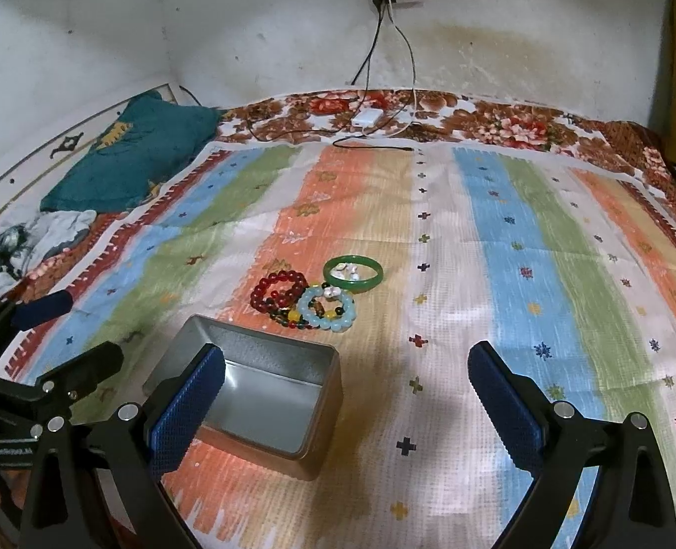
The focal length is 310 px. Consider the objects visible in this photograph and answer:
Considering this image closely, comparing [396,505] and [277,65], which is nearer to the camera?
[396,505]

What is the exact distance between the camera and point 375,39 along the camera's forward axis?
0.813m

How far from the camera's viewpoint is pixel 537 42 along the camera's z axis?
0.644 metres

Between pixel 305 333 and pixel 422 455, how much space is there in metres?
0.171

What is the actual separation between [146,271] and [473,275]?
0.477m

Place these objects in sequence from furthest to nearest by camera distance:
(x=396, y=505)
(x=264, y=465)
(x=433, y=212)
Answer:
(x=433, y=212) → (x=264, y=465) → (x=396, y=505)

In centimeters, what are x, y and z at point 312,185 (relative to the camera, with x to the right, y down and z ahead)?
(-5.0, -17.1, 57.3)

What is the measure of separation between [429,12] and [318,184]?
0.773 m

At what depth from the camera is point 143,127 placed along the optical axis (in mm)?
769

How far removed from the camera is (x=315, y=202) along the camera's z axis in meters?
0.530

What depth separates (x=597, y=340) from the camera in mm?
255

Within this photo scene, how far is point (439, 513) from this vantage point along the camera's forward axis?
166 millimetres

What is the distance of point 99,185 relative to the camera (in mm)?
596

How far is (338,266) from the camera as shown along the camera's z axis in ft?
1.282

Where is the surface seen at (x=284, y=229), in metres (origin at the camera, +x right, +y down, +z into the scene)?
(-0.084, -0.070, 0.473)

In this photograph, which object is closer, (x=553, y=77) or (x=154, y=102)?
(x=553, y=77)

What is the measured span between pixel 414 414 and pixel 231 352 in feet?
0.581

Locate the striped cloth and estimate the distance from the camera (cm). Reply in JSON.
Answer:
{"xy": [527, 258], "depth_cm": 36.7}
